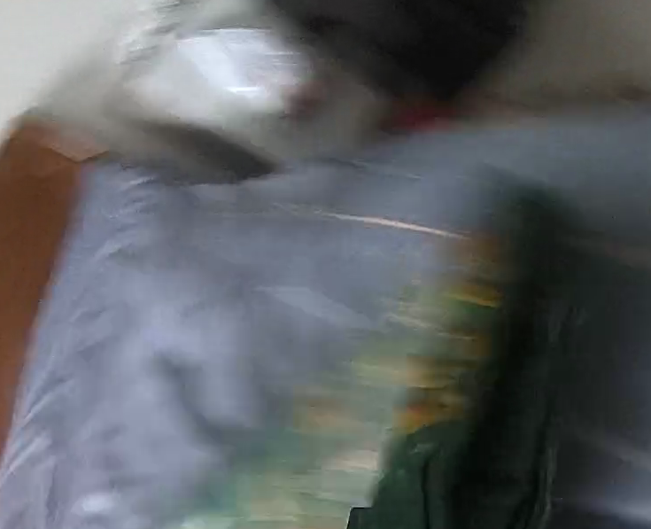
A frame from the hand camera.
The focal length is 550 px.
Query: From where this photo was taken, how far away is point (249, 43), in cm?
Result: From the viewpoint of this photo, point (249, 43) is 149 cm away.
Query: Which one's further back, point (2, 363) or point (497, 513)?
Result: As for point (2, 363) and point (497, 513), the farther away is point (2, 363).
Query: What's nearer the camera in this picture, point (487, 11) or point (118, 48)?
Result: Between point (487, 11) and point (118, 48), the one closer to the camera is point (487, 11).
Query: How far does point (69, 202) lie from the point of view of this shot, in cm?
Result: The distance between the lens and point (69, 202) is 170 cm.
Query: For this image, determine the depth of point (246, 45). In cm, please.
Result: The depth at point (246, 45) is 149 cm.
